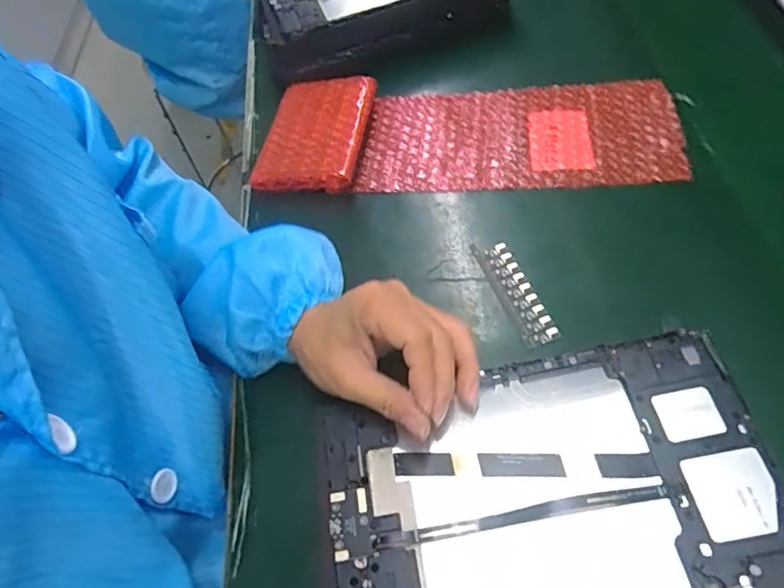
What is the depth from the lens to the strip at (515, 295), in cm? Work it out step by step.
Opposite edges: (488, 248), (546, 344)
Physical size across the line of sight ~ 8.1 cm
Size in pixels = sqrt((546 - 488)**2 + (344 - 248)**2) = 112 px
Focal length ~ 560 px
Depth = focal length * physical size / size in pixels = 560 * 8.1 / 112 = 40.5 cm
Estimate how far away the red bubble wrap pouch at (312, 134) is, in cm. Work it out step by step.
Opposite edges: (250, 185), (375, 80)
Physical size across the line of sight ~ 14.9 cm
Size in pixels = sqrt((375 - 250)**2 + (185 - 80)**2) = 163 px
Depth = focal length * physical size / size in pixels = 560 * 14.9 / 163 = 51.2 cm
